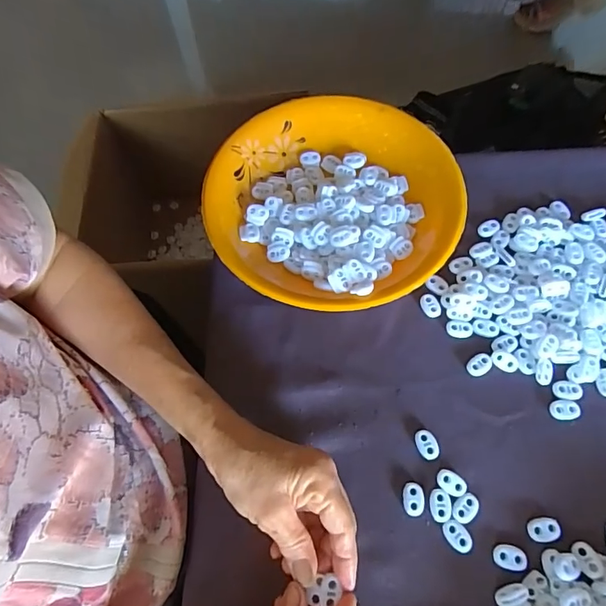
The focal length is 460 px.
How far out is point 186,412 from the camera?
322 millimetres

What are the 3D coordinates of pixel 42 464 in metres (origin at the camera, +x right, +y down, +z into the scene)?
(-0.151, 0.093, 0.267)

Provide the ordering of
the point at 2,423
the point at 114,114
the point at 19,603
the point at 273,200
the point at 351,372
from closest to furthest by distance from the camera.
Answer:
the point at 2,423
the point at 19,603
the point at 351,372
the point at 273,200
the point at 114,114

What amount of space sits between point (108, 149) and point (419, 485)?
111.1 centimetres

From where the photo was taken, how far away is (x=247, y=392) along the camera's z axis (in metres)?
0.389

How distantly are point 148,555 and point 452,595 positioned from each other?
0.220m

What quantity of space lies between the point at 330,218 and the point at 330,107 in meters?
0.142

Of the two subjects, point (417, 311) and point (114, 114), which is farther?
point (114, 114)

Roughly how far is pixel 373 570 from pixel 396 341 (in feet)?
0.583

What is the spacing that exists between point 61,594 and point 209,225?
0.947 ft

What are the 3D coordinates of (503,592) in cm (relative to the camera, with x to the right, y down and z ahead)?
(13.9, 20.0, 32.8)

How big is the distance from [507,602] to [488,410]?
13.1 cm

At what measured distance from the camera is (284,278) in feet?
1.365

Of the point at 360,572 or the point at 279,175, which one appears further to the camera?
the point at 279,175

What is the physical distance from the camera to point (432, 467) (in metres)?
0.364

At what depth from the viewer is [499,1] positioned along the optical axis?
2173 millimetres

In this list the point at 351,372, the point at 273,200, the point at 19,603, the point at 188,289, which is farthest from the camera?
the point at 188,289

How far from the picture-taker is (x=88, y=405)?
0.308 meters

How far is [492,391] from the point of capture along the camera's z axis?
38.9 cm

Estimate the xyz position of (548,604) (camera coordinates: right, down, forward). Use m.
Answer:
(0.167, 0.204, 0.322)

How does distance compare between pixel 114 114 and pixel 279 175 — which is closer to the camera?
pixel 279 175

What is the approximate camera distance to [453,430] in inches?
14.76

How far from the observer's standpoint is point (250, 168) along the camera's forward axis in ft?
1.561
